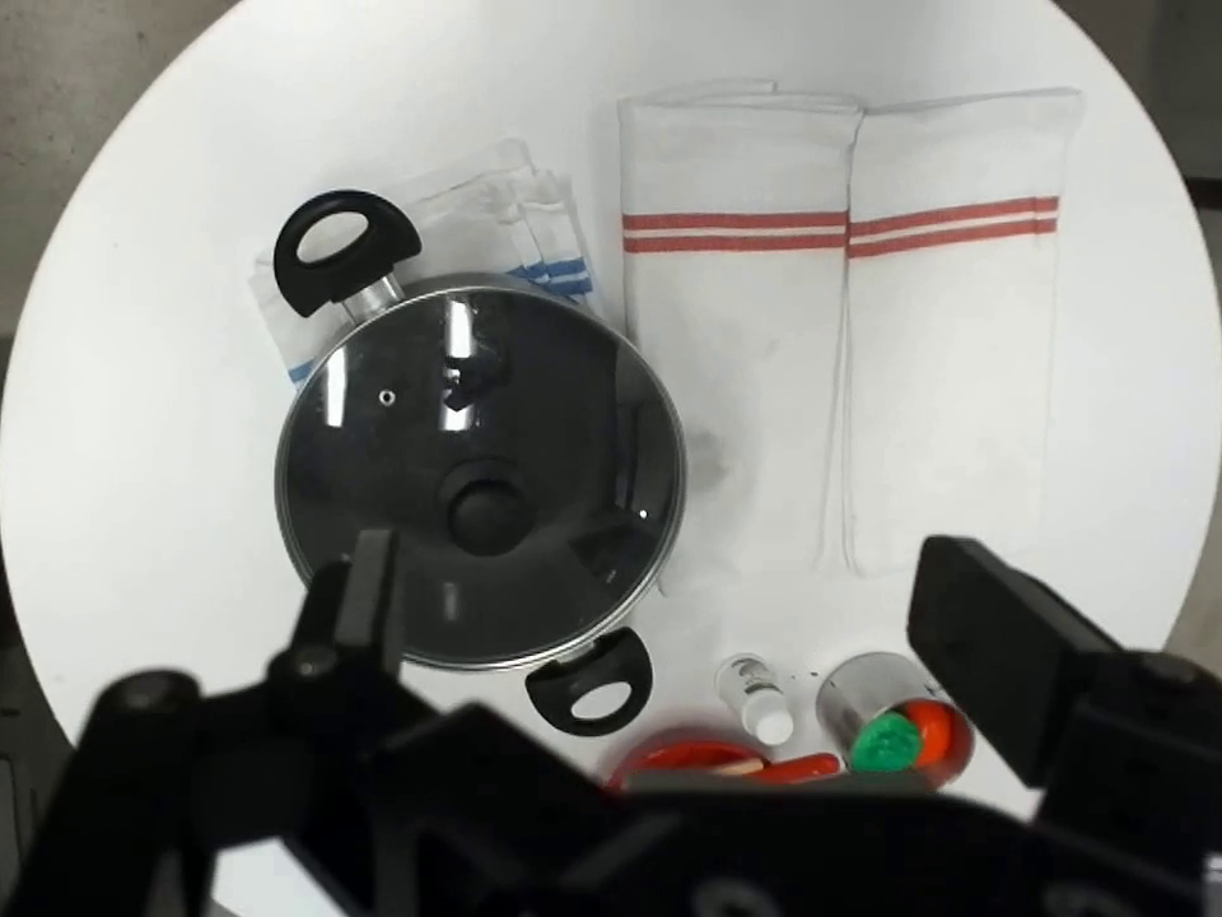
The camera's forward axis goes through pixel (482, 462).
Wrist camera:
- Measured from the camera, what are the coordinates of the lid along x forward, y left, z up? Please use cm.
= [54.0, -0.7, 3.1]
